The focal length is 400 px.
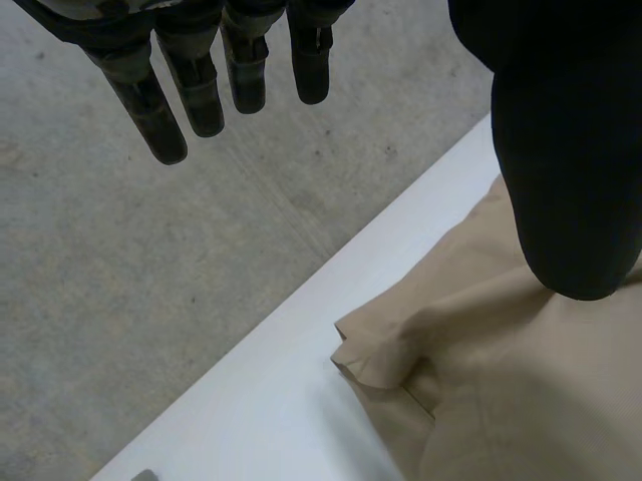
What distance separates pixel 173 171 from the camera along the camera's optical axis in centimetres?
59.2

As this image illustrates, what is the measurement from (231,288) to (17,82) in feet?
1.323

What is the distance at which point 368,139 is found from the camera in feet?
2.268

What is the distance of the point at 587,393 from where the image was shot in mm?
193

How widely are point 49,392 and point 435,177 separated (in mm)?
667

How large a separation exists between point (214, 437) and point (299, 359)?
122 mm

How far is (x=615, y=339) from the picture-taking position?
0.210 m

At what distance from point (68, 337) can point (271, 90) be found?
479mm

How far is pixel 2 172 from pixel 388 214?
556mm

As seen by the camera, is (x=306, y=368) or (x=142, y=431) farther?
(x=142, y=431)

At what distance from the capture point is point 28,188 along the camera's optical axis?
53.3cm

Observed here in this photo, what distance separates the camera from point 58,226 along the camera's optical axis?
1.796ft

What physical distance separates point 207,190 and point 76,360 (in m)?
0.310

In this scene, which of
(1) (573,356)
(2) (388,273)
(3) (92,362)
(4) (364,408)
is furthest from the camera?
(3) (92,362)

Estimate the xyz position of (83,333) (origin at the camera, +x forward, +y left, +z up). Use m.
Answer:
(0.565, 0.345, -0.129)

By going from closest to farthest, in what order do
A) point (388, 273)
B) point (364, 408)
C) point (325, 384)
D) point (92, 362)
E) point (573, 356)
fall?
point (573, 356) < point (364, 408) < point (325, 384) < point (388, 273) < point (92, 362)

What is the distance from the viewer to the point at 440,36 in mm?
726

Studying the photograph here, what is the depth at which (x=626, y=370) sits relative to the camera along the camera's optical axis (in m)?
0.193

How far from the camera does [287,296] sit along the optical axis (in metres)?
0.660

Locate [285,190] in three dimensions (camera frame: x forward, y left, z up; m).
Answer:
(0.649, 0.060, 0.087)

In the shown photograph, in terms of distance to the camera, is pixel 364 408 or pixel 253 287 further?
pixel 253 287

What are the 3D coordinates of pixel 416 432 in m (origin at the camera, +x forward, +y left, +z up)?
(0.246, -0.060, -0.119)

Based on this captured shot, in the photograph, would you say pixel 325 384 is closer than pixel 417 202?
Yes
